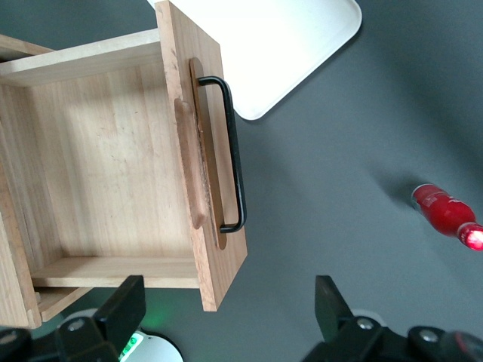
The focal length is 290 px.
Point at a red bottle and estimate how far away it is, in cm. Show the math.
Pixel: (448, 214)
Edge pixels: (440, 232), (459, 201)
Apparent span = √((459 - 440)² + (232 - 201)²) = 36 px
Physical span ≈ 5.0 cm
Distance = focal length × physical span / apparent span = 290 × 5.0 / 36 = 40.3 cm
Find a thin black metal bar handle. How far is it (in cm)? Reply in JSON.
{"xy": [205, 81], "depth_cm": 29.6}
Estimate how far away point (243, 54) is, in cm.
54.7
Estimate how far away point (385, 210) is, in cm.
53.6
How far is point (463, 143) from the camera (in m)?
0.484
